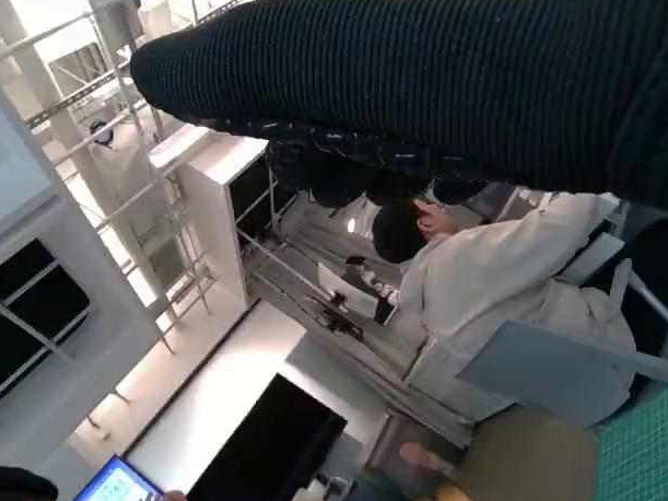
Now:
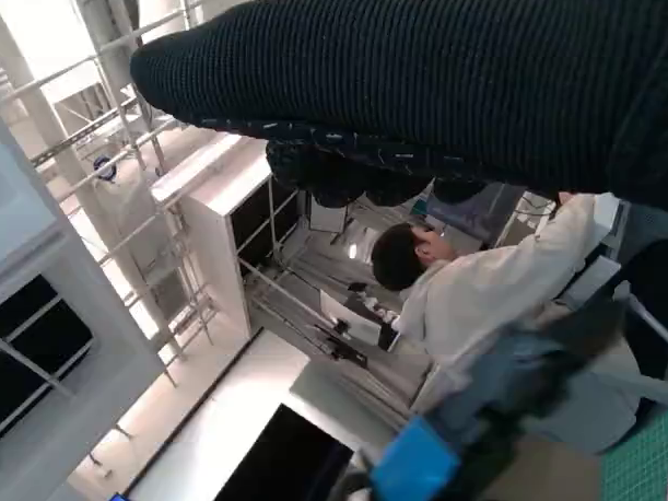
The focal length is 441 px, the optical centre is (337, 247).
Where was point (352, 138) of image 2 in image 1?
on the gripper
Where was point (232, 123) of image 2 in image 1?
on the gripper
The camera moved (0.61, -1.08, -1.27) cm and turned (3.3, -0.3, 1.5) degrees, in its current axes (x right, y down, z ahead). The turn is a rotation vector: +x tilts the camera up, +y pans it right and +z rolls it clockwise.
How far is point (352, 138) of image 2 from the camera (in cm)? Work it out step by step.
Match in image 1: it moves with the camera, so can't triangulate
Depth by eye ≈ 7.2 cm
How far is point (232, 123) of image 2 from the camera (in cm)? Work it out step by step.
Match in image 1: it moves with the camera, so can't triangulate
Depth by eye ≈ 8.1 cm
